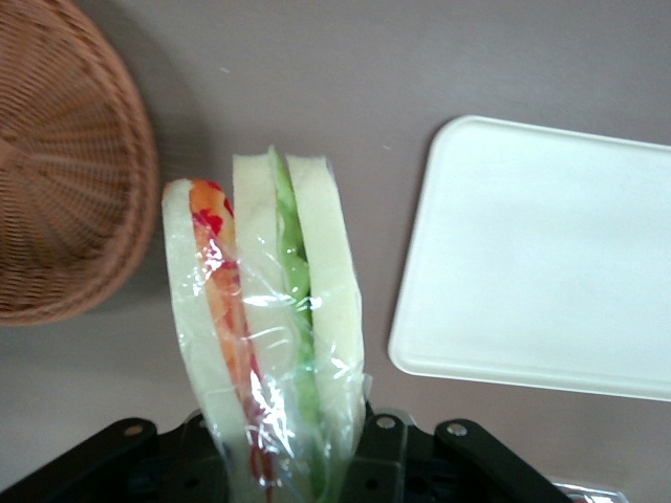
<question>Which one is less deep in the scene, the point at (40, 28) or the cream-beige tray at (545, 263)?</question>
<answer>The point at (40, 28)</answer>
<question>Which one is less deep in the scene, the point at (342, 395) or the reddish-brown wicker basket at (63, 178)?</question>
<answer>The point at (342, 395)</answer>
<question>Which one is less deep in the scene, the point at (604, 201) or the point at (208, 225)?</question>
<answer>The point at (208, 225)</answer>
